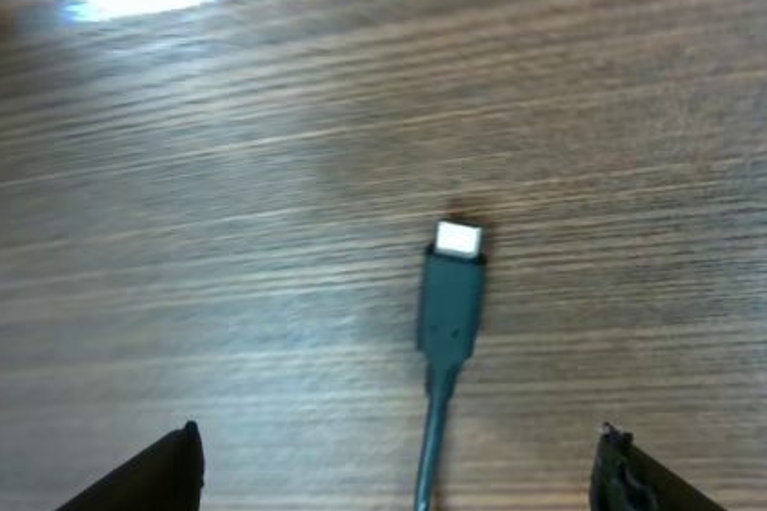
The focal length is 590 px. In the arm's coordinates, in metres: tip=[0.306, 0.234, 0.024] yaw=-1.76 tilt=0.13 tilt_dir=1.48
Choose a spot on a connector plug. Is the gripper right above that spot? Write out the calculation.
Connector plug: at (453, 290)
Spot straight below the gripper: (417, 344)
Error right in the picture ≈ 0.007 m
Error up in the picture ≈ 0.013 m
Picture right, in the arm's axes = (cos(yaw), sin(yaw)) = (cos(-1.76), sin(-1.76)) = (-0.188, -0.982)
Picture up, in the arm's axes = (-sin(yaw), cos(yaw)) = (0.982, -0.188)
Move = error right × picture right + error up × picture up = 0.007 × (-0.188, -0.982) + 0.013 × (0.982, -0.188) = (0.011, -0.009) m
Target = tip + move = (0.306, 0.234) + (0.011, -0.009) = (0.317, 0.225) m
Distance to move = √(0.011² + (-0.009)²) = 0.014 m
Lined up (within 0.02 m)? 0.014 < 0.02, so yes
